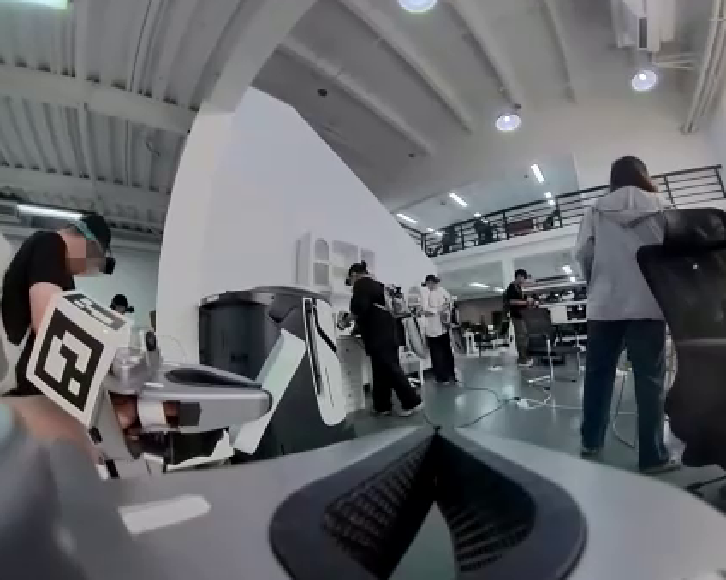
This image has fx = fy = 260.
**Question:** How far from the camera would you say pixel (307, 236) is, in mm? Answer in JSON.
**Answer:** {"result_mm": 2897}

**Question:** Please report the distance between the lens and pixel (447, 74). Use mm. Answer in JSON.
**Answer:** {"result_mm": 4558}

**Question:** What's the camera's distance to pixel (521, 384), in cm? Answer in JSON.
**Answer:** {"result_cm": 267.0}

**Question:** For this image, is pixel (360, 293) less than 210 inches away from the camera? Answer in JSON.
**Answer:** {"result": true}

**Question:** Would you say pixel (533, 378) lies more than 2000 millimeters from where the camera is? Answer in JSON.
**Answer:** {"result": true}

